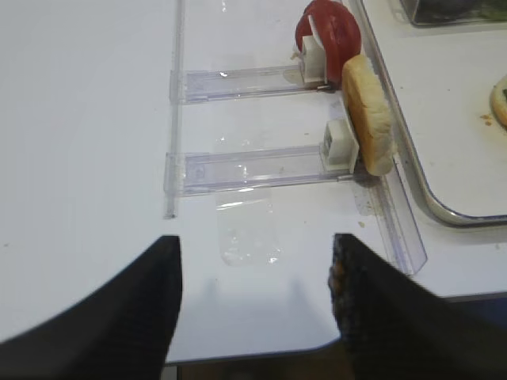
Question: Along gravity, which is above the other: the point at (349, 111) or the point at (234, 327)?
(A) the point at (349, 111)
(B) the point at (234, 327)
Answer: A

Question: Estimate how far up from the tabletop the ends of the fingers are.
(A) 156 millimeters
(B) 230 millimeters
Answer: A

